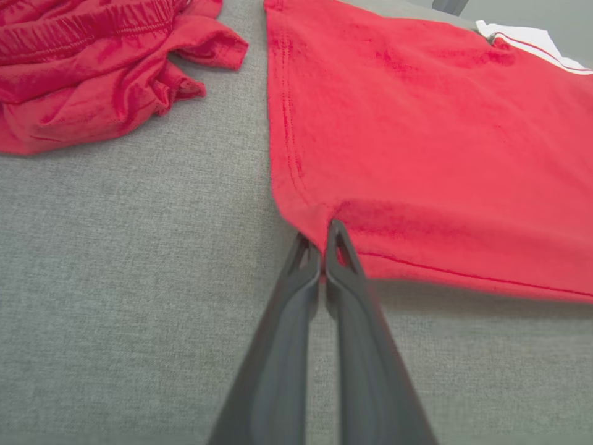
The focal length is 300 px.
[request] Tell me the distance between the camera and the surface at (511, 388).
[reply] 18.3 cm
[request] What depth would a depth sensor at the camera report for the surface at (311, 156)?
[reply] 20.4 cm
[request] Report the point-to-point distance between the surface at (511, 388) and the surface at (256, 68).
[reply] 29.0 cm
[request] i need the depth for the surface at (256, 68)
[reply] 23.9 cm
[request] I'm trying to tell which is farther from the camera, the surface at (461, 128) or the surface at (64, 174).
[reply] the surface at (461, 128)
